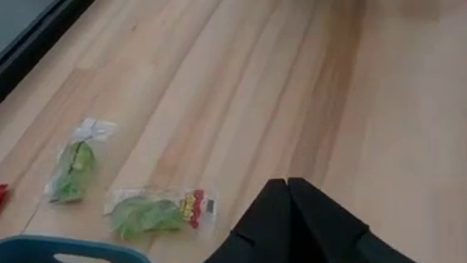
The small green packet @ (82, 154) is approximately 2.6 cm in width.
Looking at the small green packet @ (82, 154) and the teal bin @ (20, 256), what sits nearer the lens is the teal bin.
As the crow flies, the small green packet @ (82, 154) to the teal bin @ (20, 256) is 10.3 cm.
